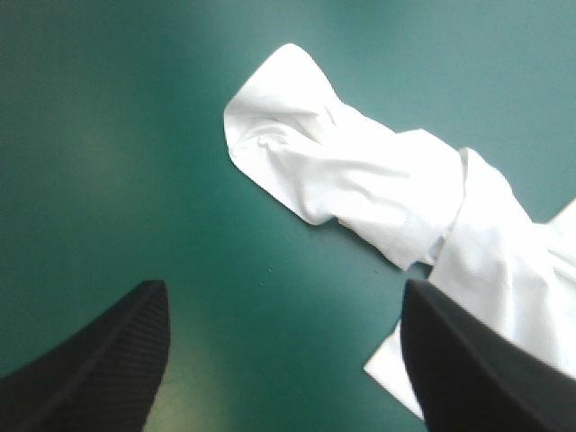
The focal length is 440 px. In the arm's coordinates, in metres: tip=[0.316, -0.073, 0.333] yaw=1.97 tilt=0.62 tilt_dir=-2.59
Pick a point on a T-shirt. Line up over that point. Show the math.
T-shirt: at (351, 175)
Where the gripper would land: (323, 306)
Error right in the image ≈ 0.031 m
Error up in the image ≈ 0.106 m
Image right, in the arm's axes = (cos(yaw), sin(yaw)) = (cos(1.97), sin(1.97)) = (-0.389, 0.921)
Image up, in the arm's axes = (-sin(yaw), cos(yaw)) = (-0.921, -0.389)
Move = error right × image right + error up × image up = 0.031 × (-0.389, 0.921) + 0.106 × (-0.921, -0.389) = (-0.110, -0.013) m
Goal = tip + move = (0.316, -0.073) + (-0.110, -0.013) = (0.206, -0.086) m
Distance to move = √((-0.110)² + (-0.013)²) = 0.111 m
Already lined up (within 0.02 m)? 0.111 ≥ 0.02, so no
